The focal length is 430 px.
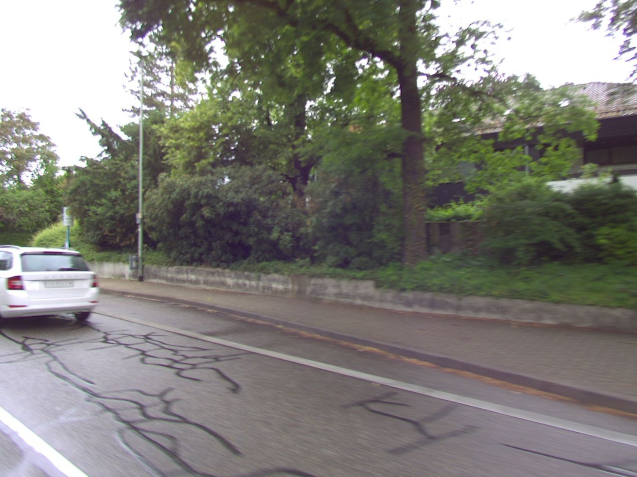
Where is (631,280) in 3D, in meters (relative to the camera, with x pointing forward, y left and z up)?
(7.73, -5.42, -0.71)

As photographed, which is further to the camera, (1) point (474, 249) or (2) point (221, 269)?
(2) point (221, 269)

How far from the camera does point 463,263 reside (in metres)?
10.6

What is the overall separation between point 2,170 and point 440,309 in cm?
4191

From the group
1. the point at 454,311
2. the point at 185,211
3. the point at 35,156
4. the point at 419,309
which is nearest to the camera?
the point at 454,311

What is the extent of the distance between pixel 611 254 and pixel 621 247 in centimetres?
36

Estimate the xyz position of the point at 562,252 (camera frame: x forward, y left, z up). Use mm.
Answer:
(10102, -5547, -303)

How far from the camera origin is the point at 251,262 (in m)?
13.4

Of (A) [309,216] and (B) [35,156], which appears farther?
(B) [35,156]

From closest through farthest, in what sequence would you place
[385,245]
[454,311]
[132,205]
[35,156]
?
[454,311] → [385,245] → [132,205] → [35,156]

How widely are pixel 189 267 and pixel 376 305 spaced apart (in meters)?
8.16

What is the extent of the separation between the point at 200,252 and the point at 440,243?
26.0 ft

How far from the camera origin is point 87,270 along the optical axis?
267 inches

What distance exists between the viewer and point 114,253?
789 inches

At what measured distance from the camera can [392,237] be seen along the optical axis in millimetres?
10676

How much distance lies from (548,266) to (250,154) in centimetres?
1141

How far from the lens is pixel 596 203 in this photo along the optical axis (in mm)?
9282

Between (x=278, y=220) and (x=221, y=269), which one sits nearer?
(x=278, y=220)

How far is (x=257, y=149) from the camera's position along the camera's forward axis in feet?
63.8

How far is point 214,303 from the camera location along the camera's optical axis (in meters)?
11.6

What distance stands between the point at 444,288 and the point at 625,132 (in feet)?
48.2

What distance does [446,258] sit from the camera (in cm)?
1088

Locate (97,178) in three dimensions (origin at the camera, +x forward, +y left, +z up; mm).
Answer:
(17937, 9305, 2465)
